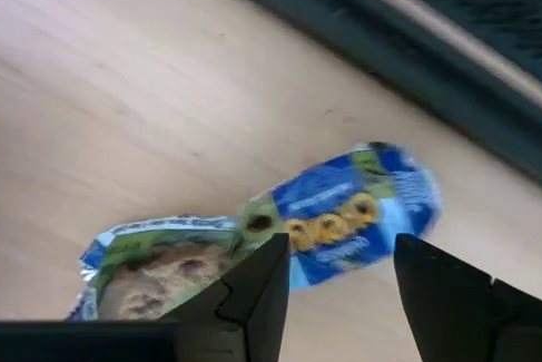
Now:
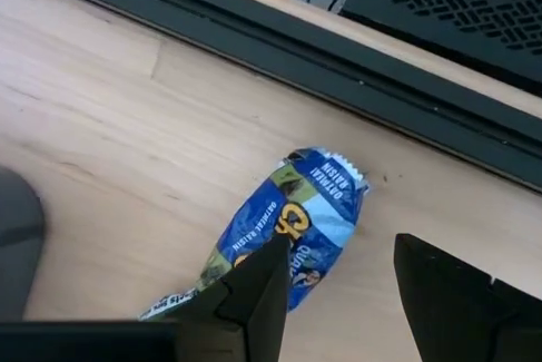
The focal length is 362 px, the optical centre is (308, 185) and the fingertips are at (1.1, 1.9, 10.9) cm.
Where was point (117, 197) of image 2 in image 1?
[53, 104]
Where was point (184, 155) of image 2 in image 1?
[137, 67]
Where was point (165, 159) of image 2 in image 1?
[113, 69]
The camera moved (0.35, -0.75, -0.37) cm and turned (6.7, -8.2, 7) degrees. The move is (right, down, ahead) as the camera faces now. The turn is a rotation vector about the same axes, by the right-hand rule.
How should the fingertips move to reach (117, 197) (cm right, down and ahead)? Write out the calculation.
Same point in image 1: (53, 104)
Lens distortion: small
Without the rotation = (53, 104) rotated by (-6.7, 8.2, -7) degrees = (122, 178)
Disparity in y = 178 - 197 = -19 px
Pixels from centre = 178 - 185 = -7 px
Depth = (focal length * move down - pixels from centre * move ahead) / disparity = (362 * (-0.75) - (-7) * (-0.37)) / (-19) = (-271.5 - 2.59) / (-19) = -274.09 / (-19) = 14.4 cm
Right of the camera = (x - centre x) * depth / focal length = (117 - 308) * 14.4 / 362 = -7.6 cm
Down from the camera = (y - centre y) * depth / focal length = (197 - 185) * 14.4 / 362 = 0.5 cm
From the fingertips = (right, down, depth) - fingertips = (-7.6, 0.5, 14.4) - (1.1, 1.9, 10.9) = (-8.7, -1.4, 3.5) cm
Between the fingers? no
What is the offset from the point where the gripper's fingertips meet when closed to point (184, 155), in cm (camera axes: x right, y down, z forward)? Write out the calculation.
Same point in image 1: (137, 67)
Lens distortion: small
Without the rotation = (137, 67) rotated by (-6.7, 8.2, -7) degrees = (191, 134)
Disparity in y = 134 - 155 = -21 px
Pixels from centre = 134 - 185 = -51 px
Depth = (focal length * move down - pixels from centre * move ahead) / disparity = (362 * (-0.75) - (-51) * (-0.37)) / (-21) = (-271.5 - 18.87) / (-21) = -290.37 / (-21) = 13.8 cm
Right of the camera = (x - centre x) * depth / focal length = (184 - 308) * 13.8 / 362 = -4.7 cm
Down from the camera = (y - centre y) * depth / focal length = (155 - 185) * 13.8 / 362 = -1.1 cm
From the fingertips = (right, down, depth) - fingertips = (-4.7, -1.1, 13.8) - (1.1, 1.9, 10.9) = (-5.8, -3.0, 2.9) cm
Between the fingers? no
